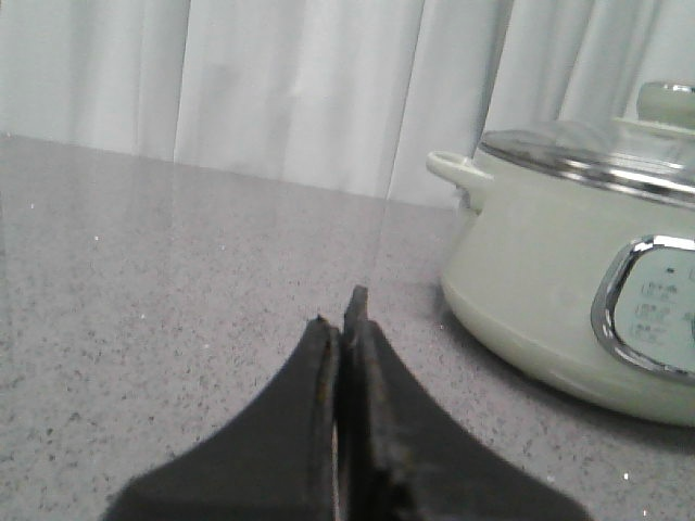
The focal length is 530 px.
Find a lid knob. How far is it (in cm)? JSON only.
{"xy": [665, 101], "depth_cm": 35.2}
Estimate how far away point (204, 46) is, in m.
0.724
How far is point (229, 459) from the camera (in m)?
0.064
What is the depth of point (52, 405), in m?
0.251
